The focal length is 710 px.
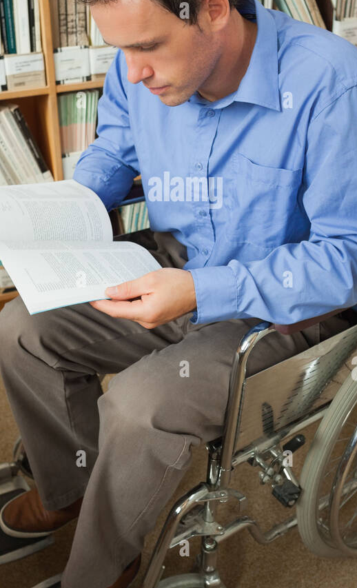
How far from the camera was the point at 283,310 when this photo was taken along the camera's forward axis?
1.11 metres

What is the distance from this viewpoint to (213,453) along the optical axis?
1221mm

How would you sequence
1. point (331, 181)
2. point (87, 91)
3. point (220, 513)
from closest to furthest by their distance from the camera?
point (331, 181), point (220, 513), point (87, 91)

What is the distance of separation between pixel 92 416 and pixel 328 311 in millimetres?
534

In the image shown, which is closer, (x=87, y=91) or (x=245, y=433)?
(x=245, y=433)

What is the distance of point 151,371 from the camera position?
117cm

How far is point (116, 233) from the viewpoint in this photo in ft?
5.74

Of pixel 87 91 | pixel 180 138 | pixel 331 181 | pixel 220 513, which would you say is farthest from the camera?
pixel 87 91

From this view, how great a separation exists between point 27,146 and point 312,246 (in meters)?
1.25

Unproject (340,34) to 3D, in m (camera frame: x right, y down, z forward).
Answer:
(0.55, -0.87, 2.31)

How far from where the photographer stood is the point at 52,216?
4.14ft

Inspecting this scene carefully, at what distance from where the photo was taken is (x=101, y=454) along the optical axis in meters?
1.15

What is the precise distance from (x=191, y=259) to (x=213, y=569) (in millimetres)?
563

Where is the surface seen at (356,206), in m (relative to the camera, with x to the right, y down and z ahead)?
(0.29, -0.14, 1.13)

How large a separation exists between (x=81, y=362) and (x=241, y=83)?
0.60m

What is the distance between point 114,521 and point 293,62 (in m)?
0.81

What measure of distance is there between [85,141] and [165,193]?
35.5 inches

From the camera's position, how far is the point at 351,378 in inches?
48.9

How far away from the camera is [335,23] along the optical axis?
2272 mm

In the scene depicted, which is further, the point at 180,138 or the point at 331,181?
the point at 180,138

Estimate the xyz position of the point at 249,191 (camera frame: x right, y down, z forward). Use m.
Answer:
(0.12, -0.18, 1.24)

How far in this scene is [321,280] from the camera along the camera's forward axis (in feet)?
3.61
